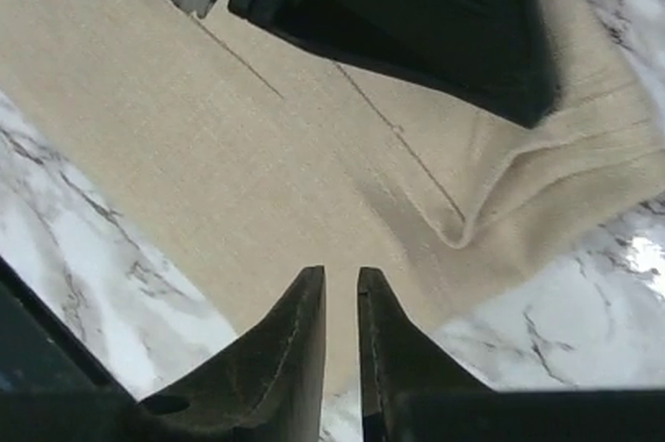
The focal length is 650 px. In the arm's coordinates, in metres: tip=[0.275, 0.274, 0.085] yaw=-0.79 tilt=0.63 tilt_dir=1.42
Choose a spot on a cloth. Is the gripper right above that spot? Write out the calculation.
Cloth: pixel (267, 161)
Going straight down, the gripper lands at: (436, 184)
Error right in the picture ≈ -0.063 m
Error up in the picture ≈ 0.000 m
Picture right, in the arm's axes = (cos(yaw), sin(yaw)) = (cos(-0.79), sin(-0.79)) = (0.704, -0.710)
Picture up, in the arm's axes = (-sin(yaw), cos(yaw)) = (0.710, 0.704)
Move = error right · picture right + error up · picture up = -0.063 · (0.704, -0.710) + 0.000 · (0.710, 0.704) = (-0.044, 0.045) m
Goal = tip + move = (0.275, 0.274) + (-0.044, 0.045) = (0.231, 0.319) m
Length of the move = √((-0.044)² + 0.045²) = 0.063 m
Lined up (within 0.02 m)? 0.063 ≥ 0.02, so no
